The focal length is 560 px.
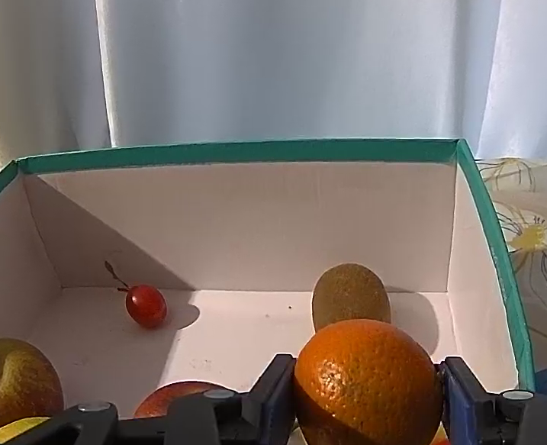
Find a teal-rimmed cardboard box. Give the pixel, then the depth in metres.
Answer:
(238,155), 0.322 metres

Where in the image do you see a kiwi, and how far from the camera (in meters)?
(352, 296), 0.306 meters

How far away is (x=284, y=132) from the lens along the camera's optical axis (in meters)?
0.514

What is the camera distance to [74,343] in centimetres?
35.1

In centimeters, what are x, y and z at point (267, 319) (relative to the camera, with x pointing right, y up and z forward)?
(-0.4, -6.0, 35.1)

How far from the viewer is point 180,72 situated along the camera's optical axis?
0.475 meters

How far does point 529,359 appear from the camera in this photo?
0.542 ft

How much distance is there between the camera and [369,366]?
11.7 centimetres

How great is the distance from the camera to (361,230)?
0.335 metres

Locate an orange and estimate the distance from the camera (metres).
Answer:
(365,395), 0.114 metres

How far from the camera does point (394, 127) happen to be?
50.9cm

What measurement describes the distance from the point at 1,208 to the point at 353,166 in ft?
0.724

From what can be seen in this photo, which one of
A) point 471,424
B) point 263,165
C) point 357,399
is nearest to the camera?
point 471,424

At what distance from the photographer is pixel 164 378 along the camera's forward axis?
319mm

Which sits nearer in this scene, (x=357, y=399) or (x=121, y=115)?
(x=357, y=399)

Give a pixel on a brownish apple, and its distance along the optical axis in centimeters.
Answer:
[1, 388], 24.9 centimeters

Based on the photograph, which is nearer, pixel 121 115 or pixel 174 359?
pixel 174 359

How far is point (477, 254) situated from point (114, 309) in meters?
0.241

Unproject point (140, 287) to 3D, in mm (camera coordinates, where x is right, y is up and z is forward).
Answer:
(-85, -40, 355)

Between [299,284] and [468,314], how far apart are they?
0.115m

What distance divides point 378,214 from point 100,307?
199 mm
